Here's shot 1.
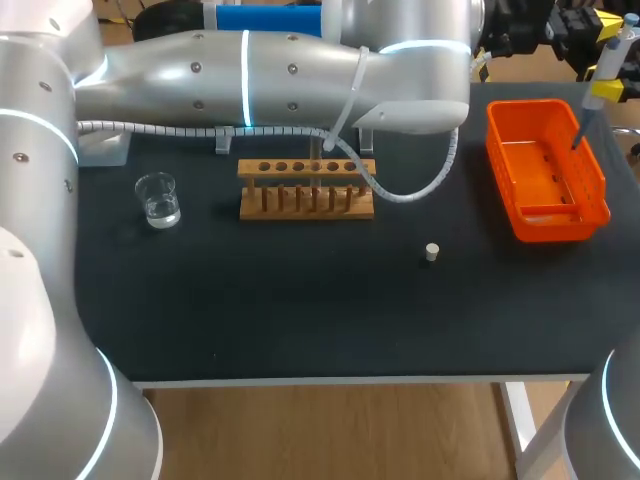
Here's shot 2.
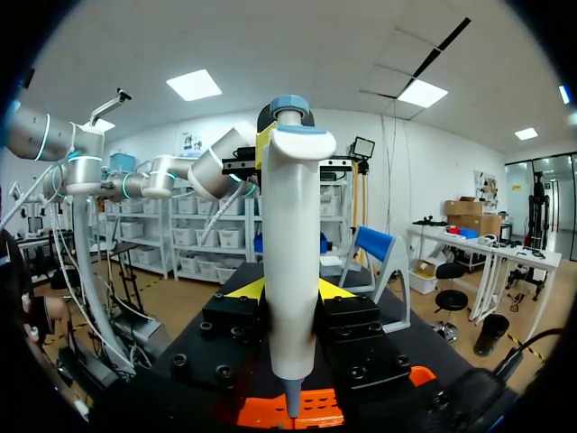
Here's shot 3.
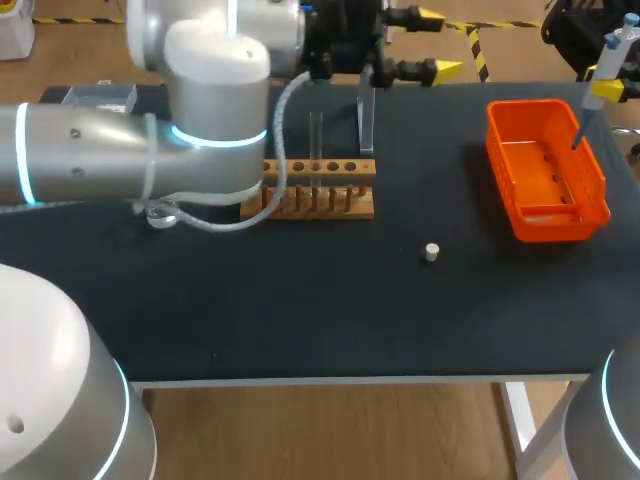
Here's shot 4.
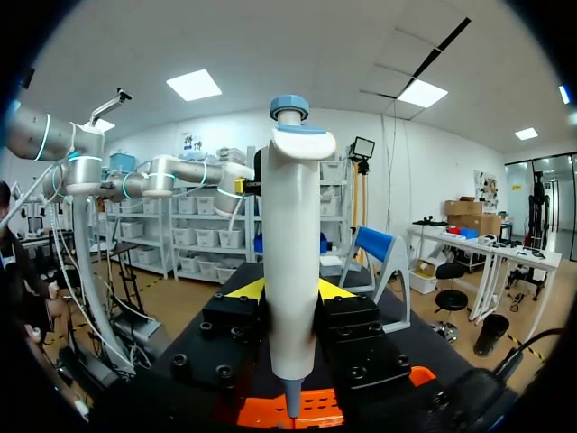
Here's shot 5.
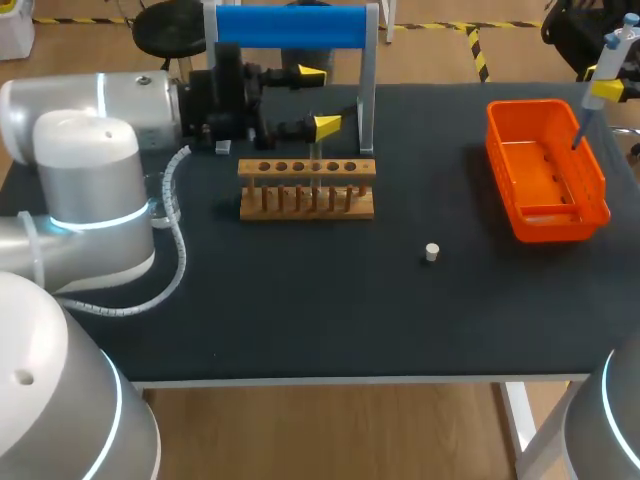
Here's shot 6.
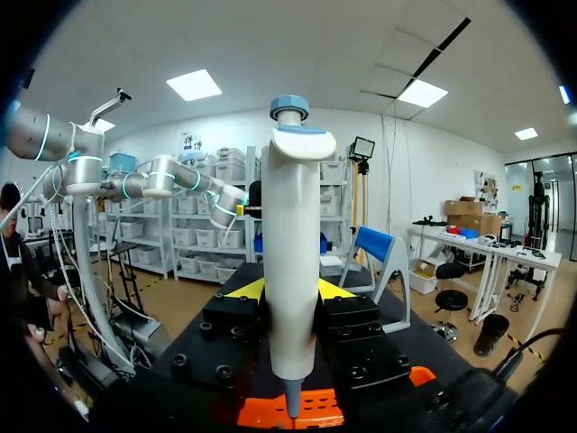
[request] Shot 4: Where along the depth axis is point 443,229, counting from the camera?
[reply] Approximately 5.9 ft.
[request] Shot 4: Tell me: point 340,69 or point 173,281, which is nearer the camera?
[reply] Point 340,69 is nearer.
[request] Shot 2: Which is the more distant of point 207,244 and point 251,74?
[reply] Point 207,244 is the more distant one.
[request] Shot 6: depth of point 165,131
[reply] It's about 9.0 ft away.
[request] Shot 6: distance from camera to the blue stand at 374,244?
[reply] Depth: 1.6 ft.
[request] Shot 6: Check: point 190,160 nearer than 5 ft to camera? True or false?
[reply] False
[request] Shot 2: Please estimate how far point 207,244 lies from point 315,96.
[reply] It comes to 8.2 ft.
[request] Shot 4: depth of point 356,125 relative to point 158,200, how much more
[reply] Just about 1.4 ft.
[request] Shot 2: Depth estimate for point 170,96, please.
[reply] About 6.4 ft from the camera.
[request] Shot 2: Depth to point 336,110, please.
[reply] It's 8.8 ft away.
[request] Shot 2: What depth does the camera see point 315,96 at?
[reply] Estimated at 7.7 ft.
